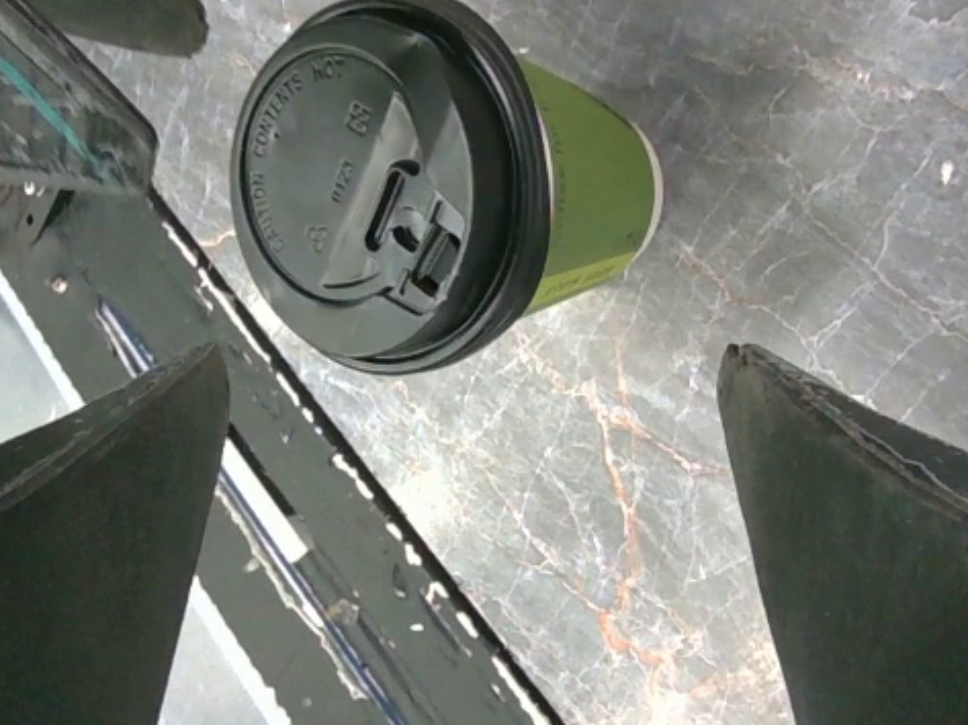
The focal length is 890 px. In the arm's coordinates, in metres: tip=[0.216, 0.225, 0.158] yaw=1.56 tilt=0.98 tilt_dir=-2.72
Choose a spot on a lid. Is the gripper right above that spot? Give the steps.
Lid: pixel (385, 158)
Spot straight below the gripper: (733, 303)
Gap right in the image ~ -0.042 m
Gap up in the image ~ 0.039 m
Image right, in the arm's axes = (cos(yaw), sin(yaw)) = (cos(1.56), sin(1.56)) = (0.011, 1.000)
Image up, in the arm's axes = (-sin(yaw), cos(yaw)) = (-1.000, 0.011)
Move = gap right * image right + gap up * image up = -0.042 * (0.011, 1.000) + 0.039 * (-1.000, 0.011) = (-0.039, -0.042) m
Goal = tip + move = (0.216, 0.225) + (-0.039, -0.042) = (0.177, 0.183) m
Distance to move = sqrt((-0.039)**2 + (-0.042)**2) = 0.057 m
Lined up (within 0.02 m)? 0.057 >= 0.02, so no
